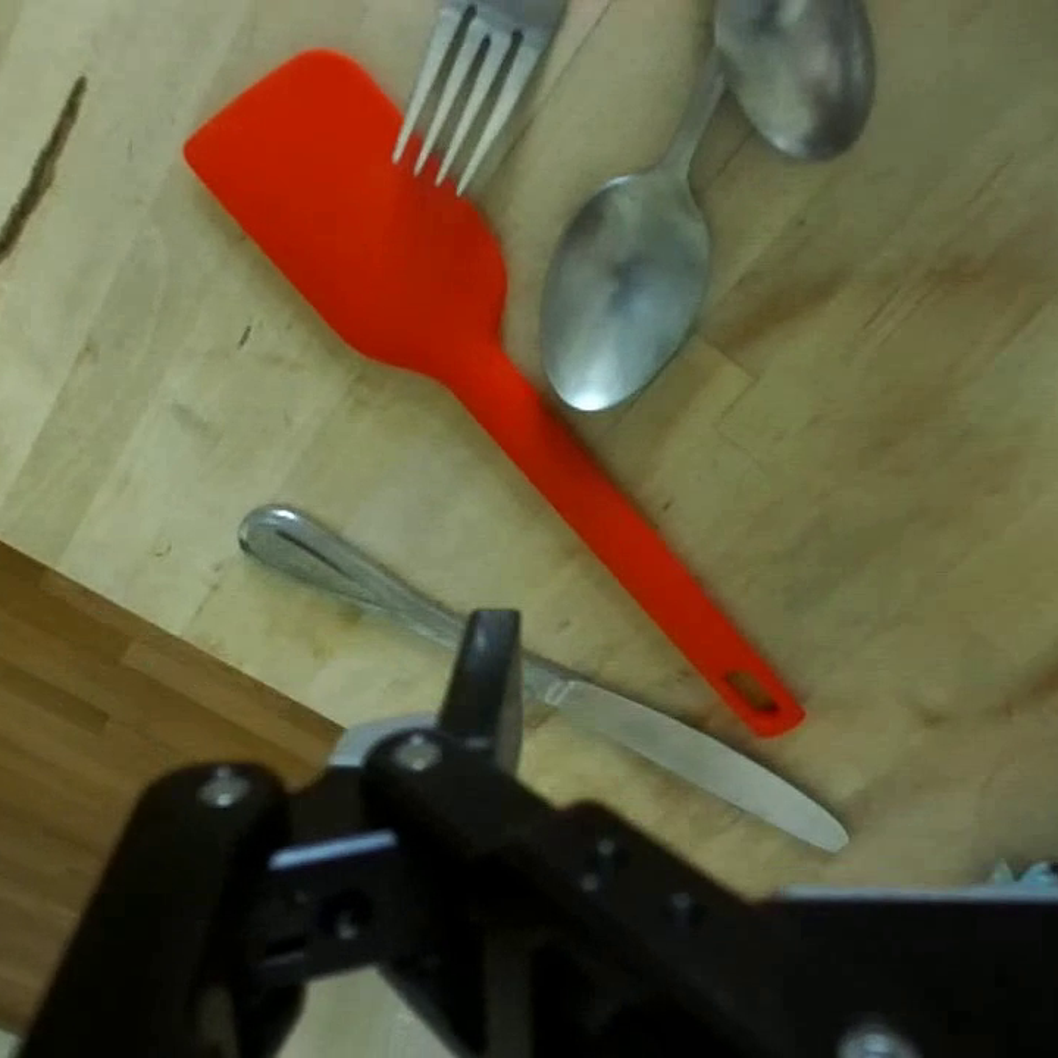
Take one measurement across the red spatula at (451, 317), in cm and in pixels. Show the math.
Real span ~ 25.9 cm
Endpoints: (251, 88), (801, 718)
Apparent span = sqrt((801 - 251)**2 + (718 - 88)**2) = 836 px
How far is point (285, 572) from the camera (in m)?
0.36
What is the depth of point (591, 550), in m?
0.34
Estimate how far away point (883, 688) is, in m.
0.37
